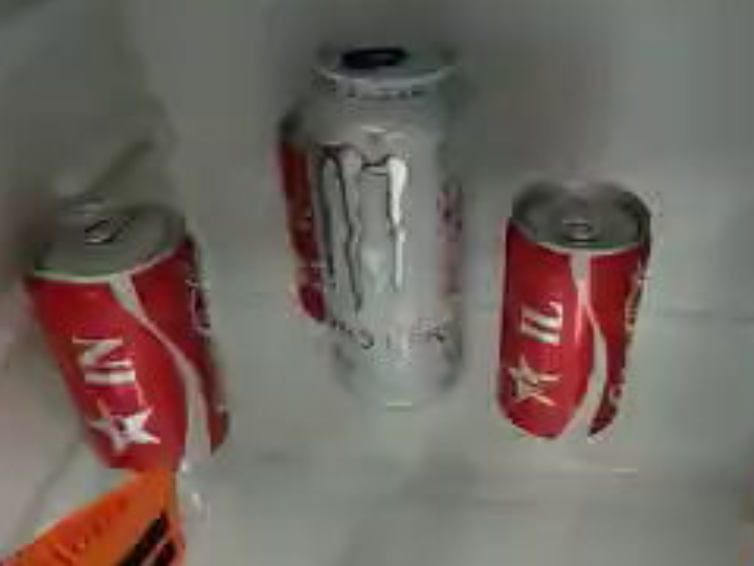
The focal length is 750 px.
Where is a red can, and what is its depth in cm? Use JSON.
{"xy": [579, 237], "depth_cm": 28.2}
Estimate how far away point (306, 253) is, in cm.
36.9
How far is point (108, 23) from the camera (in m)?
0.32
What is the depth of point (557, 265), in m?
0.28
